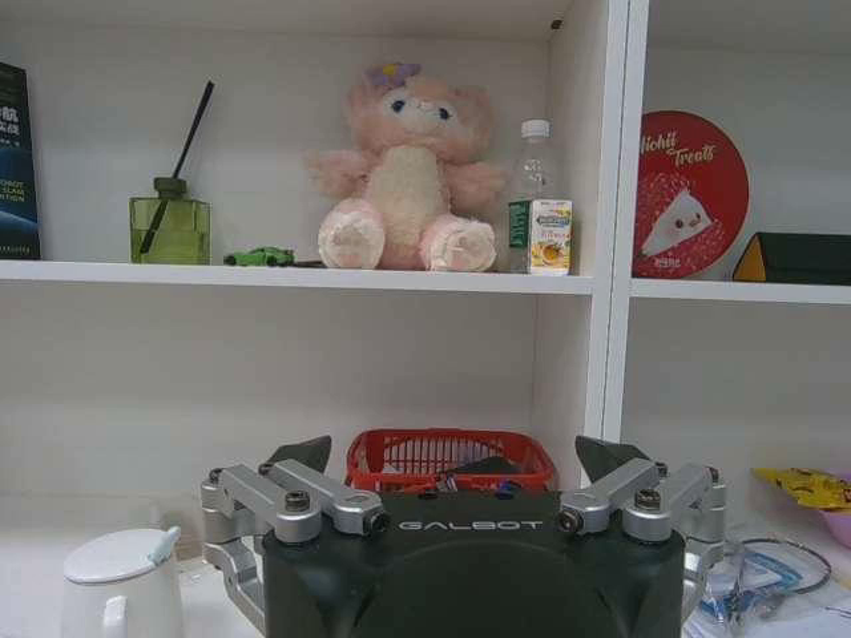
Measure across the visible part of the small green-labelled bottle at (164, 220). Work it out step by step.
Physical span ≈ 10.0 cm
Edges: (130, 220), (209, 220)
Span in pixels = 209 − 130 = 79 px
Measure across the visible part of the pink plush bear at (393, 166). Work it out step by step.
Physical span ≈ 22.9 cm
Edges: (309, 164), (497, 169)
Span in pixels = √((497 − 309)² + (169 − 164)²) = 188 px
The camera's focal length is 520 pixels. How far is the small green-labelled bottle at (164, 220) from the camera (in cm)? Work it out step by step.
Distance = focal length × physical span ÷ span in pixels = 520 × 10.0 ÷ 79 = 65.8 cm
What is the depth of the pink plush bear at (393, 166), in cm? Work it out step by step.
Distance = focal length × physical span ÷ span in pixels = 520 × 22.9 ÷ 188 = 63.3 cm
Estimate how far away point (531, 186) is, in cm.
60.1
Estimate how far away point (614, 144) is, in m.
0.506
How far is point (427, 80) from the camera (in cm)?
64.6
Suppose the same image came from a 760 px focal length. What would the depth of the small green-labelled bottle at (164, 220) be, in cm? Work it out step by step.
Distance = focal length × physical span ÷ span in pixels = 760 × 10.0 ÷ 79 = 96.2 cm
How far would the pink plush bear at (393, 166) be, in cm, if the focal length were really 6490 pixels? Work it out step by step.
Distance = focal length × physical span ÷ span in pixels = 6490 × 22.9 ÷ 188 = 790.5 cm
